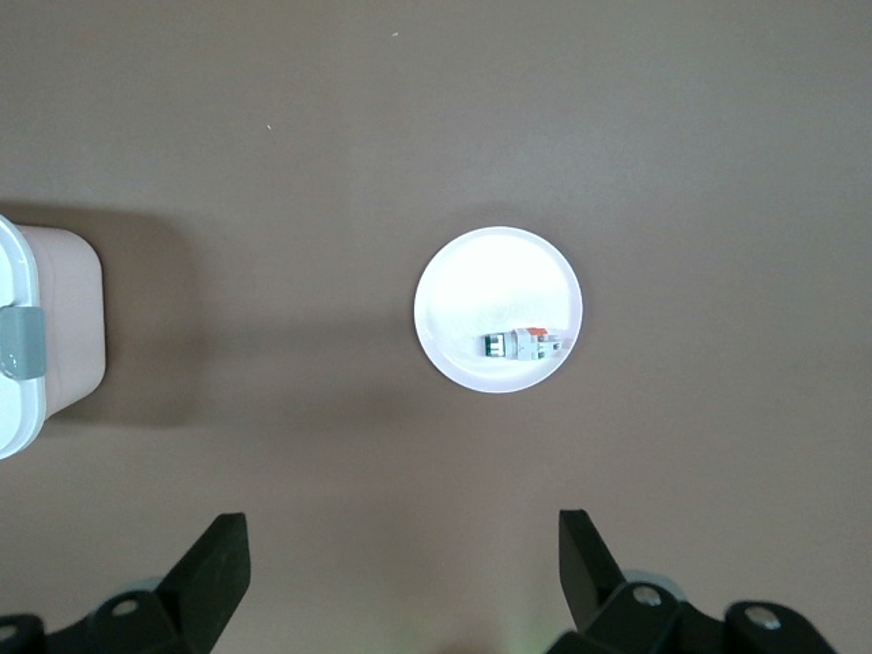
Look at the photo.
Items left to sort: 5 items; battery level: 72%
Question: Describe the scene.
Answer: A round white plate sits on a plain grey-brown surface with a small white, green and orange object on it. Part of a pale container with a blue-grey clasp shows at the left edge. Two black gripper parts reach in from the bottom.

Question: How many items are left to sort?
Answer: There are 5 items left to sort.

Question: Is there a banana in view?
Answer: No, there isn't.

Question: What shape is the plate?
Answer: Round.

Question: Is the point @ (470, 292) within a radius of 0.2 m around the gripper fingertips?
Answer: No.

